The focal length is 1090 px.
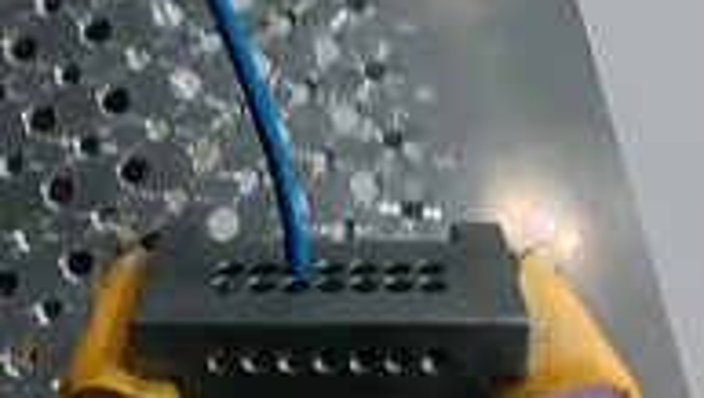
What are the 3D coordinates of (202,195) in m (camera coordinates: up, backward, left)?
(0.001, -0.293, 0.040)

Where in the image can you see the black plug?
(330, 308)

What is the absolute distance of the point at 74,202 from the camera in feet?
0.944

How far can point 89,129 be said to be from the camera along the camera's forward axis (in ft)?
0.947

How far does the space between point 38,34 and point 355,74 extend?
3.38 inches

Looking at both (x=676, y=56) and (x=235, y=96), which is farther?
(x=676, y=56)

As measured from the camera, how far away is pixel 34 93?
0.287m

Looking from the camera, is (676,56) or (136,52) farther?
(676,56)

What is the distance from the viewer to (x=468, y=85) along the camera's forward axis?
0.304 m

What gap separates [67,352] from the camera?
0.287 m

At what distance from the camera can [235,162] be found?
294mm

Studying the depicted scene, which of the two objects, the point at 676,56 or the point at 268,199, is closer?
the point at 268,199

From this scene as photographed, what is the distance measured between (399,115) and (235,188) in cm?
4.9

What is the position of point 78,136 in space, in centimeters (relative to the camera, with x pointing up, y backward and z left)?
(1.6, -28.8, 7.3)

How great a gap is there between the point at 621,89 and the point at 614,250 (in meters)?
0.046

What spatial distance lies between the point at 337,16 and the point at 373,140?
3.6 cm

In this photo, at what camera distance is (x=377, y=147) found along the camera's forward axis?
300 mm

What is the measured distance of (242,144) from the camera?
294 mm
